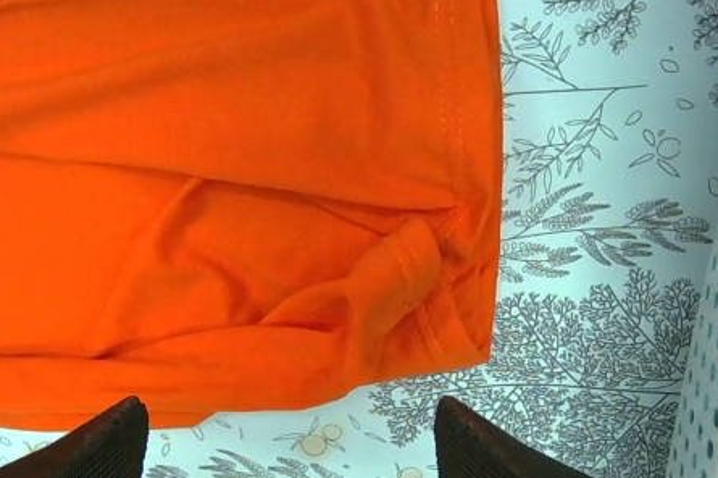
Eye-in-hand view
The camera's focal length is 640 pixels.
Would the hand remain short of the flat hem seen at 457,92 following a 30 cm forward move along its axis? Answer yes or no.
No

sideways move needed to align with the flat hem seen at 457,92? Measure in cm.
Right: 5.9 cm

